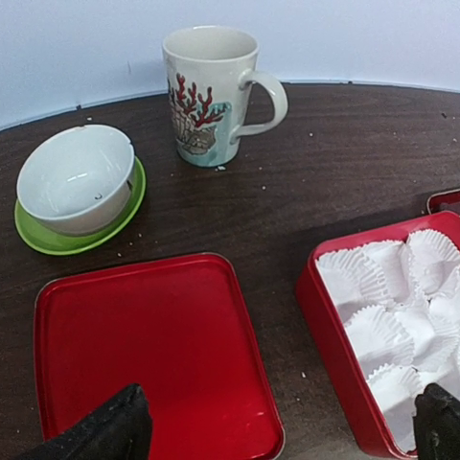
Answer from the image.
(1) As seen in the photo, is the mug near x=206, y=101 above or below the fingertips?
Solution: above
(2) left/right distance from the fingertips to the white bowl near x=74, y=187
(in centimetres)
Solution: left 21.7 centimeters
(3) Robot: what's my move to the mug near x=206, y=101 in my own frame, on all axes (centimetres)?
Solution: left 7.1 centimeters, then up 9.0 centimeters, then forward 23.8 centimeters
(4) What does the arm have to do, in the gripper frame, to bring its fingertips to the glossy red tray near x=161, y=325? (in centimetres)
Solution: left 10.1 centimeters, then down 8.2 centimeters, then forward 13.5 centimeters
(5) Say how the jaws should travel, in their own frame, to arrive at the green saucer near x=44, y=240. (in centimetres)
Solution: left 23.2 centimeters, then down 2.0 centimeters, then forward 17.0 centimeters
